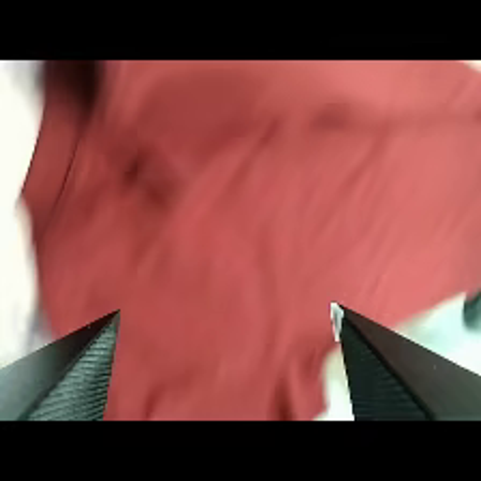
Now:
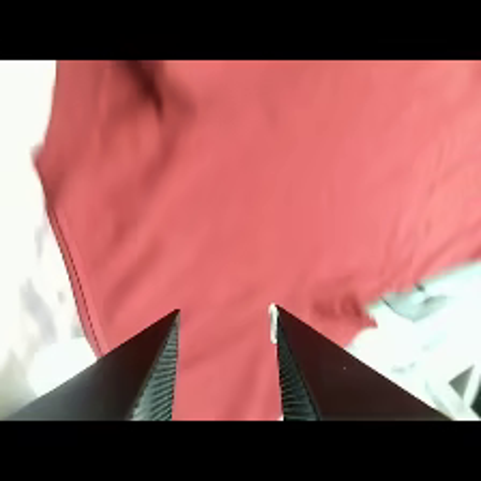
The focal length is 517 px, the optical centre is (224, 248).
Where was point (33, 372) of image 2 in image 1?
out of view
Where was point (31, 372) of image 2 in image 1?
out of view
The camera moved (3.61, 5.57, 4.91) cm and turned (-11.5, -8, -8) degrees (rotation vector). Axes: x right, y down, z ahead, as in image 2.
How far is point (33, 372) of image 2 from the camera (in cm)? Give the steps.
Match in image 1: out of view, so can't triangulate
Depth ≈ 30.9 cm
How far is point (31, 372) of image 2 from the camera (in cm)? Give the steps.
Match in image 1: out of view, so can't triangulate
Depth ≈ 30.9 cm
